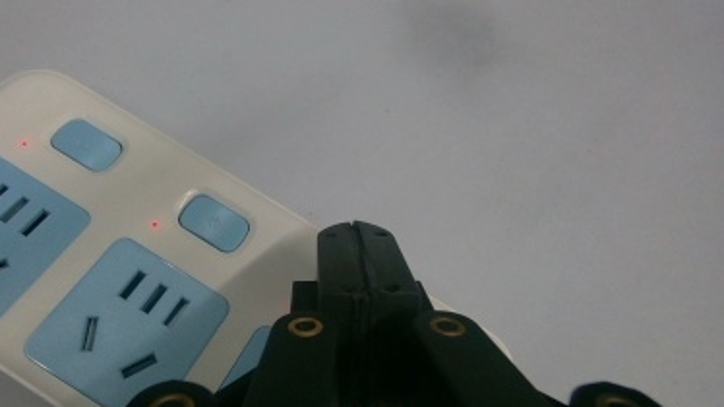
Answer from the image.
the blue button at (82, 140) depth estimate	115 mm
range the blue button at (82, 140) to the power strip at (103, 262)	37 mm
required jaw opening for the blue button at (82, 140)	11 mm
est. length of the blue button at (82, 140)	18 mm
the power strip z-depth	103 mm
